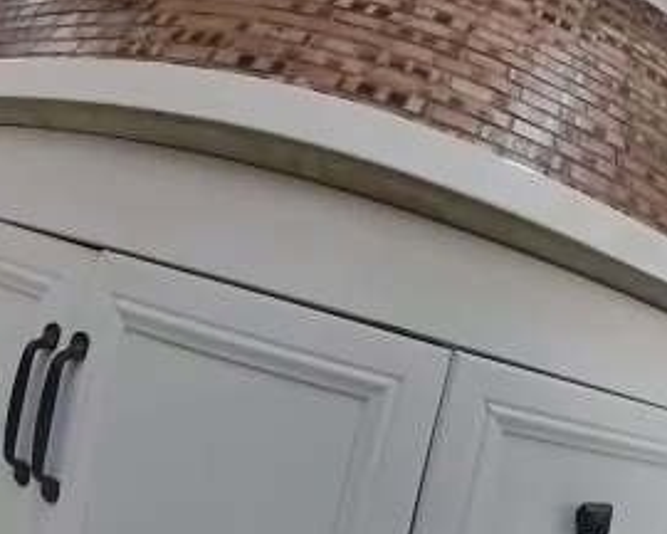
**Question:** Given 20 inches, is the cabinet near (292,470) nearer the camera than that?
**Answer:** Yes

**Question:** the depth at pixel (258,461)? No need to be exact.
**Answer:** 10 inches.

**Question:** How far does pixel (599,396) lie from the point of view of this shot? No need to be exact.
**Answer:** It's about 9 inches away.

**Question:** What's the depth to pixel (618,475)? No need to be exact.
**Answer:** Looks like 8 inches.

